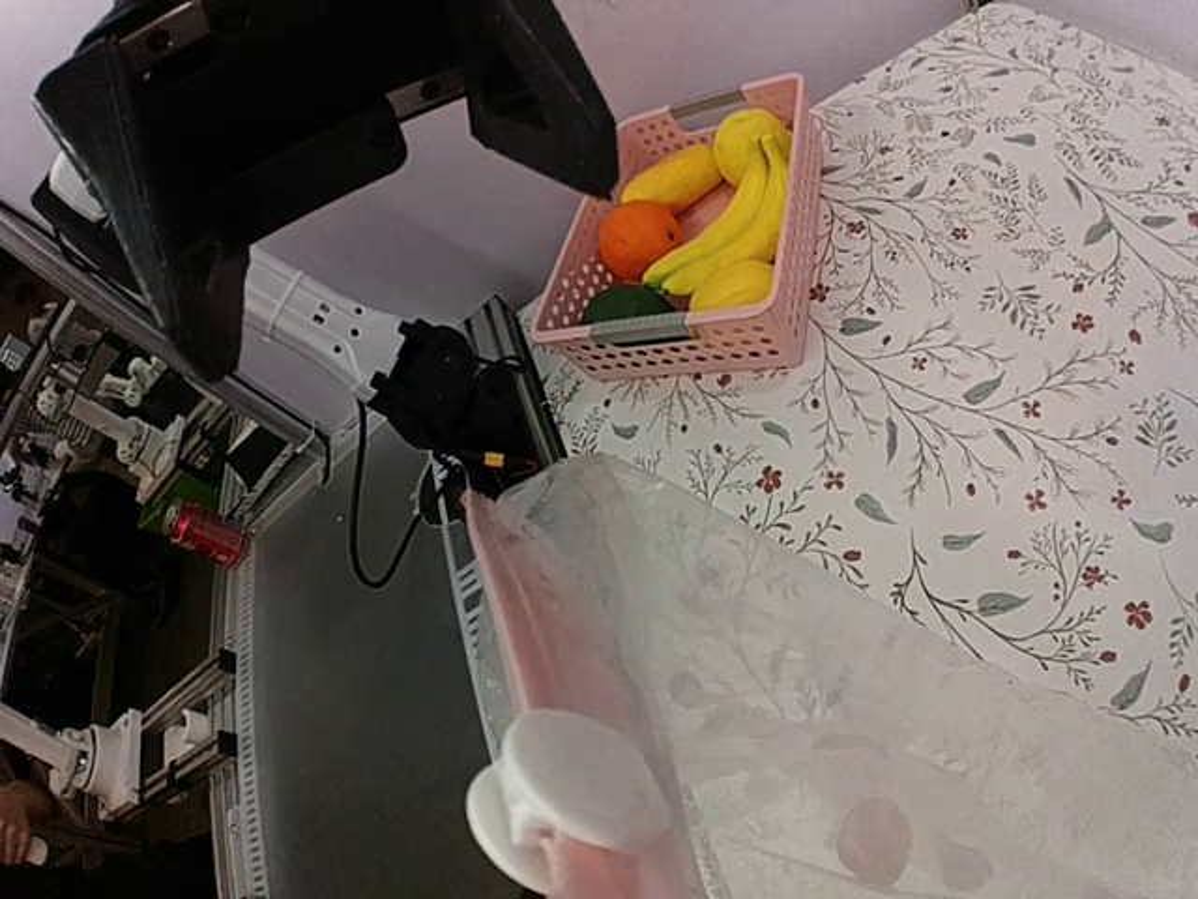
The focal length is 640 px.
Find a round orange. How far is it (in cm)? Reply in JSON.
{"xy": [639, 233], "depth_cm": 53.1}
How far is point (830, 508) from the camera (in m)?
0.390
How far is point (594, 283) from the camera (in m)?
0.562
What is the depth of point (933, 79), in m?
0.522
